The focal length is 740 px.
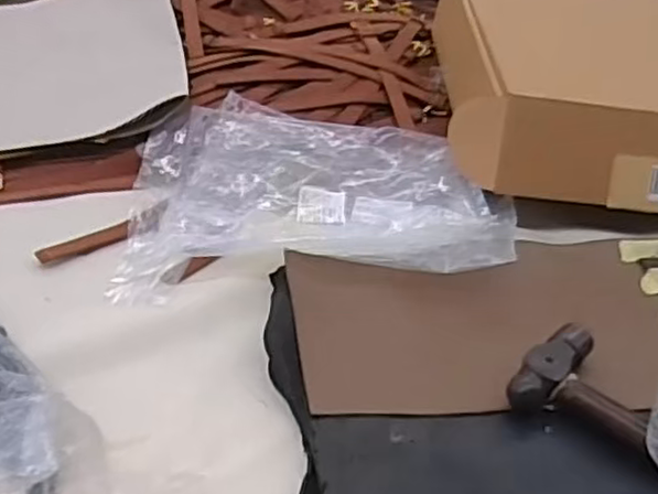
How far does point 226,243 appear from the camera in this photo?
0.573 m

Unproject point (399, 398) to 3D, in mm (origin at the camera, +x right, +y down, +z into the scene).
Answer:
(54, 119, 586)

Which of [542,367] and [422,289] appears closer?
[542,367]

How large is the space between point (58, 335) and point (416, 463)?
25.4cm

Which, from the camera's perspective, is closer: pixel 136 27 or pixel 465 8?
pixel 465 8

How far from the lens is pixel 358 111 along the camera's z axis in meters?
0.753

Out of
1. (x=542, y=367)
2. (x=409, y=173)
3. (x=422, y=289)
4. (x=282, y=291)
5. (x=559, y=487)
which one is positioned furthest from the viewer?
(x=409, y=173)

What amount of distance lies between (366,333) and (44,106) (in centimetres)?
44.3

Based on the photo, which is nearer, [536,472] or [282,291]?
[536,472]

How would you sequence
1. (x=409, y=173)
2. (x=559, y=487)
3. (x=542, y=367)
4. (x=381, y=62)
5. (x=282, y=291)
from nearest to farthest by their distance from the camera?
(x=559, y=487) < (x=542, y=367) < (x=282, y=291) < (x=409, y=173) < (x=381, y=62)

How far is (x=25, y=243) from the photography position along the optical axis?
57.7 cm

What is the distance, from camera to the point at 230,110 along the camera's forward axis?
2.273 feet

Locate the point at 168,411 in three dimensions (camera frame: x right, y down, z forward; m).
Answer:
(-0.099, 0.101, 0.451)

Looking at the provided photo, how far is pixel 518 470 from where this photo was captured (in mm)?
428

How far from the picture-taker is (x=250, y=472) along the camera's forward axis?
0.433m

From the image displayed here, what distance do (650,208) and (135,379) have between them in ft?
1.506

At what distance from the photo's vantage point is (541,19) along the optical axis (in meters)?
0.812

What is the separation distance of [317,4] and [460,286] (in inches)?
18.30

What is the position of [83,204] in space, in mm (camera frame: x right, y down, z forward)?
(-203, -35, 603)

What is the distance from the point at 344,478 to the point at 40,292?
10.75 inches

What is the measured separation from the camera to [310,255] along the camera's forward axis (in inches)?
21.95

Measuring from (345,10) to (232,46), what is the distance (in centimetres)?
16.3

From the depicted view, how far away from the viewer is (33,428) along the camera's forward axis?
1.081ft
